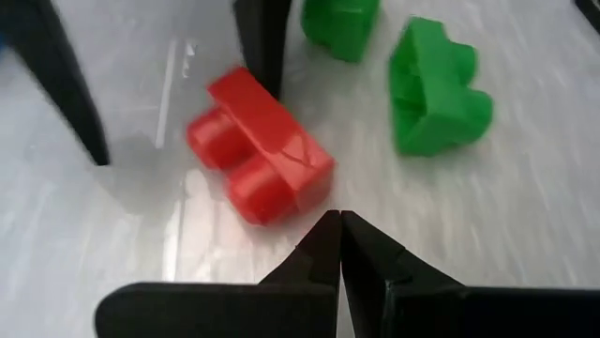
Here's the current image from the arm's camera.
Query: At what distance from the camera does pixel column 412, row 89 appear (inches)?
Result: 5.8in.
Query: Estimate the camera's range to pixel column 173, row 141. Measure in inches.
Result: 5.9in.
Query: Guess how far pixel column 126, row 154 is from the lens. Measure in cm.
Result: 14.4cm.
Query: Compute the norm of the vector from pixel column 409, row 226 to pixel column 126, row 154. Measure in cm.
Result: 13.6cm.
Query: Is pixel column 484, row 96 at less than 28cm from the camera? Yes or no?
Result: Yes.
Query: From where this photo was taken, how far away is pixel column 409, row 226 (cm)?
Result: 13.4cm.
